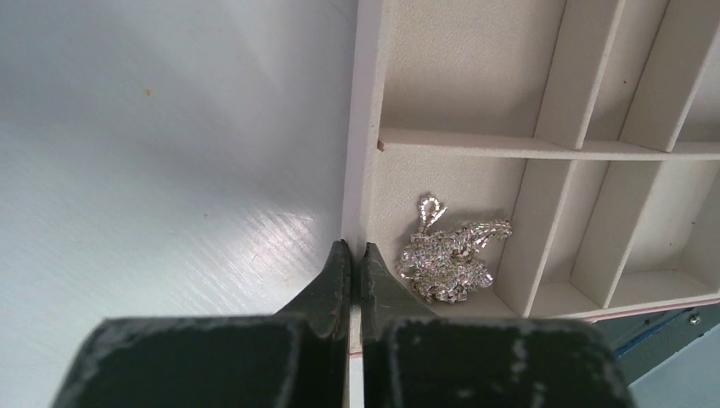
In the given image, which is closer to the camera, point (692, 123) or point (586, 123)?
point (586, 123)

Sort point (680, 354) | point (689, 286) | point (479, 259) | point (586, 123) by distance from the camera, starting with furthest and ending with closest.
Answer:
point (680, 354) > point (689, 286) > point (479, 259) > point (586, 123)

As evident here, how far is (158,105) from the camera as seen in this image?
0.12m

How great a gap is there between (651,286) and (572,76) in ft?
0.49

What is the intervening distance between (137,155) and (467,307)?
0.16 metres

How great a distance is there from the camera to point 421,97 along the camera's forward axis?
0.490 feet

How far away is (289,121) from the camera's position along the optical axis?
0.460 ft

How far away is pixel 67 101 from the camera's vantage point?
0.12 meters

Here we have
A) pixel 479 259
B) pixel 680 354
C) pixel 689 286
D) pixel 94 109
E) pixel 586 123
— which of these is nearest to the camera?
pixel 94 109

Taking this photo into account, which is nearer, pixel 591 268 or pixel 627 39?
pixel 627 39

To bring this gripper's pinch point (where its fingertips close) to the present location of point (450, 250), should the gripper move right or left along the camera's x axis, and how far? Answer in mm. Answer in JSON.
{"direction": "right", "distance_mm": 45}

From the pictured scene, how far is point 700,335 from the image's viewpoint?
0.33m

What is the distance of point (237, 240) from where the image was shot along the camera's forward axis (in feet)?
0.51

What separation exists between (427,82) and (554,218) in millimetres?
84

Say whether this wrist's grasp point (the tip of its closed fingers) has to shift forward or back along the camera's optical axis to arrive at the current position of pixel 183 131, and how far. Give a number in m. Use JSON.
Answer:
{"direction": "back", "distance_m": 0.019}

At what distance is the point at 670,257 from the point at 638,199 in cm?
8.4

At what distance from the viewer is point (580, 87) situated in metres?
0.15

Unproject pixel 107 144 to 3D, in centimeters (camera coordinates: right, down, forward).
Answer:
(-8.8, -2.1, 12.5)

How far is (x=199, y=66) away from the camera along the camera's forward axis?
0.12m

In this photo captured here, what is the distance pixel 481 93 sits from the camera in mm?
156

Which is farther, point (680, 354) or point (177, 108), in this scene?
point (680, 354)

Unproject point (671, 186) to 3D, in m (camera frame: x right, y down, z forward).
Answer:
(0.176, -0.011, 0.205)

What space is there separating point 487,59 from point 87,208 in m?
0.17

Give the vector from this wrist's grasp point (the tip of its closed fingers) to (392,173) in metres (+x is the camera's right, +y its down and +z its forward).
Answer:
(0.015, -0.031, 0.008)

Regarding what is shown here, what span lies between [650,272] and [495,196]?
0.441 feet

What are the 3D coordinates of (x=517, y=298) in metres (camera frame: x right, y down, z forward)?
(0.079, 0.047, 0.184)

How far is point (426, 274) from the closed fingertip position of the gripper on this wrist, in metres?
0.05
